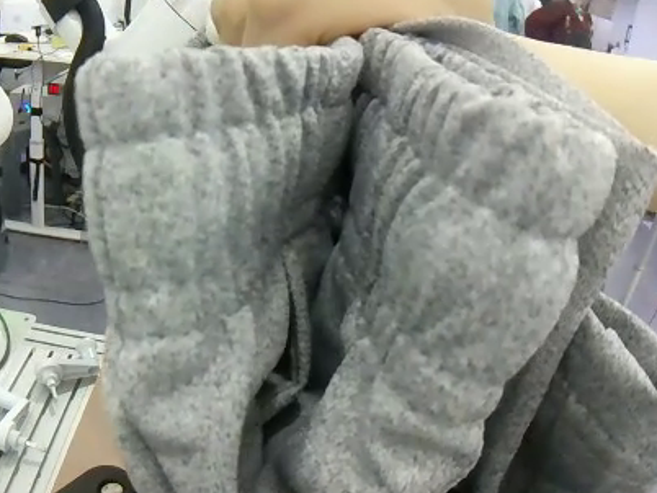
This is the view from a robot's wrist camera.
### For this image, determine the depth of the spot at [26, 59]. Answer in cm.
203.2 centimeters

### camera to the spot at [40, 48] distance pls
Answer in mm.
1976 millimeters

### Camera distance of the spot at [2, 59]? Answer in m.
2.085 meters

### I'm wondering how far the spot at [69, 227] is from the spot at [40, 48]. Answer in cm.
83.7 centimeters

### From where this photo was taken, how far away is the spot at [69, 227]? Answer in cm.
246.8 centimeters

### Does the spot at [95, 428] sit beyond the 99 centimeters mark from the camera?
no

